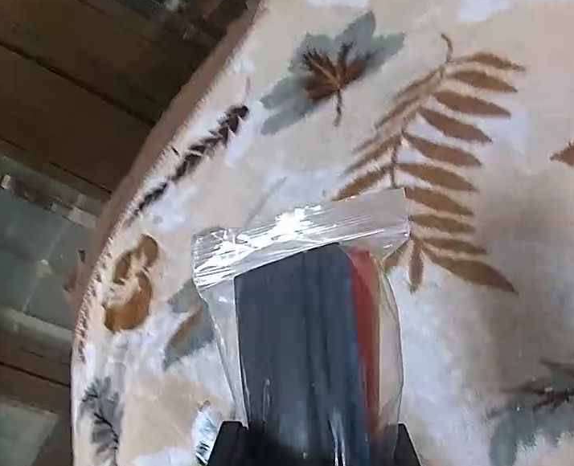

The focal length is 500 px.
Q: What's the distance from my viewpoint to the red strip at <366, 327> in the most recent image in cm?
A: 11.5 cm.
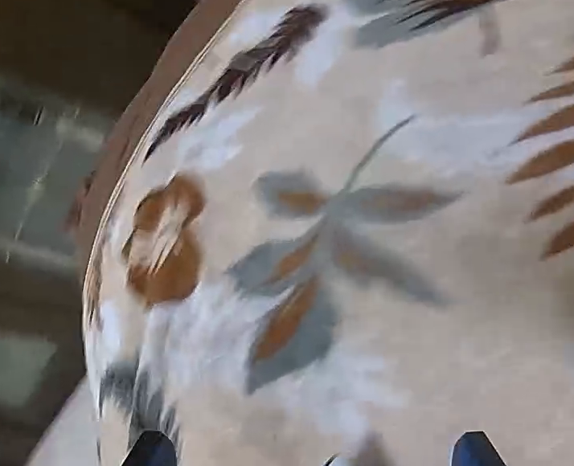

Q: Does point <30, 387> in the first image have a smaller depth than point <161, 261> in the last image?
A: No.
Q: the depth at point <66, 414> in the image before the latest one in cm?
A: 143.8 cm.
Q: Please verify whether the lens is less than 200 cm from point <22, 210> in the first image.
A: Yes.
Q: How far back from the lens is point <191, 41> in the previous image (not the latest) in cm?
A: 96.2 cm.
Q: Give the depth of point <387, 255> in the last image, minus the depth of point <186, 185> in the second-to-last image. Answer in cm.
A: -27.9 cm.
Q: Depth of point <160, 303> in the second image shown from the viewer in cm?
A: 35.4 cm.
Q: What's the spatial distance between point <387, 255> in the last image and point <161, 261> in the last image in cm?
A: 20.0 cm.
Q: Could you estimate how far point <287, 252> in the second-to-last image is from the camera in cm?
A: 13.1 cm.
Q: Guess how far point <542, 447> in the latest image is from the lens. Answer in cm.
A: 15.6 cm.
